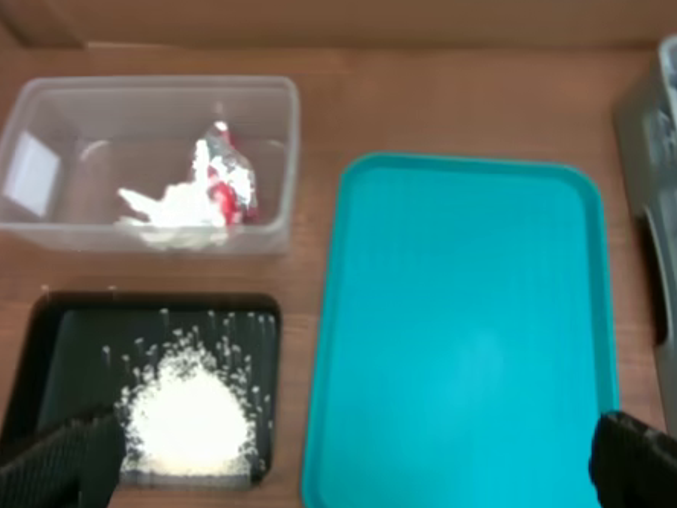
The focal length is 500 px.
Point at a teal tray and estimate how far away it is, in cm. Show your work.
Position in the image: (467, 380)
Opposite edges: (319, 337), (613, 356)
Apparent span = sqrt((613 - 319)^2 + (356 - 337)^2) = 295 px
Physical span: about 30.4 cm
Depth = focal length * physical span / apparent span = 500 * 30.4 / 295 = 51.5 cm
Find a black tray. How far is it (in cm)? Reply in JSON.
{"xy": [67, 382], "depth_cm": 53.3}
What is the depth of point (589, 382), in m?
0.509
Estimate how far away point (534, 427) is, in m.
0.496
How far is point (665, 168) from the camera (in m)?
0.515
